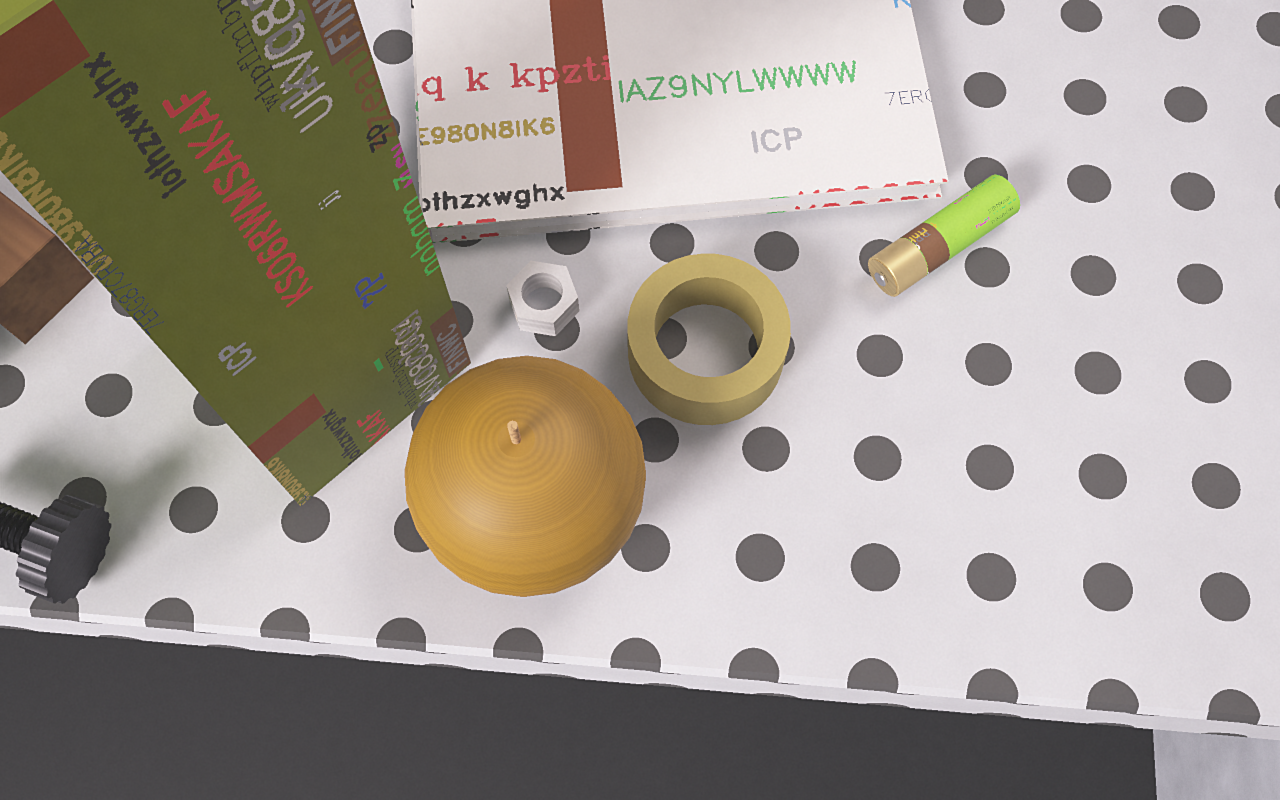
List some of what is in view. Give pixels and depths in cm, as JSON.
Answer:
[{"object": "battery", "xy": [944, 235], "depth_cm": 38.6}]

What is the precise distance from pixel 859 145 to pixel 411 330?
0.517 ft

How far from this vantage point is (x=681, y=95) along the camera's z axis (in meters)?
0.41

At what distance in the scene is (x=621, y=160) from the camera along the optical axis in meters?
0.40

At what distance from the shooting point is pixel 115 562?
363 mm

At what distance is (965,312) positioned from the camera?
39.2 cm

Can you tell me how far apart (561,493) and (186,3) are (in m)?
0.15

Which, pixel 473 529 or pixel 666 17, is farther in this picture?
pixel 666 17

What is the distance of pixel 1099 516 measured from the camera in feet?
1.21

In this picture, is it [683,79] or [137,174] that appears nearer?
[137,174]

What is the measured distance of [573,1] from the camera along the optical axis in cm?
42.1

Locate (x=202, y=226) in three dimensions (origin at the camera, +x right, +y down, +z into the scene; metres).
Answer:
(-0.084, -0.033, 0.242)

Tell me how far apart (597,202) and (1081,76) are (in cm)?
17.0

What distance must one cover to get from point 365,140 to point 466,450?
8.6 cm

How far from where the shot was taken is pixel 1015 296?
39.4 cm

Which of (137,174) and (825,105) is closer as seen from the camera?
(137,174)

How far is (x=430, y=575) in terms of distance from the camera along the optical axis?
0.36m

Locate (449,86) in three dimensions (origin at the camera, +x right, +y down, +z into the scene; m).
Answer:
(-0.062, -0.101, 0.409)
